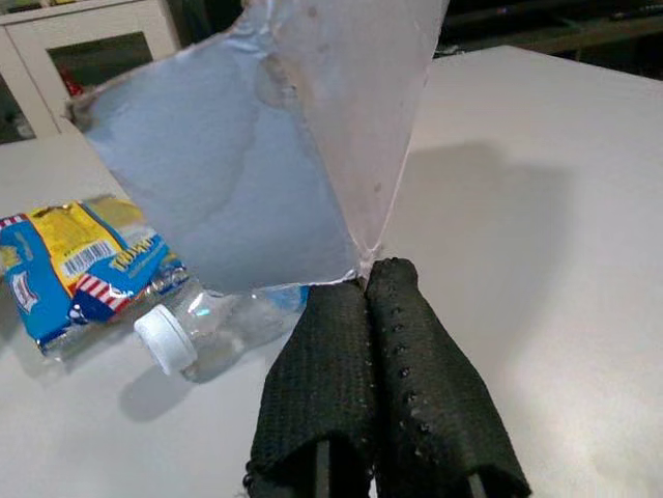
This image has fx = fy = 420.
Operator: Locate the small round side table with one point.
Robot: Small round side table not visible
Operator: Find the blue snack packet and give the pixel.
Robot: [77, 266]
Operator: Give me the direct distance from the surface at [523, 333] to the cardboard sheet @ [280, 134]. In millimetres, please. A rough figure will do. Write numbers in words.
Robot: One hundred seventy millimetres
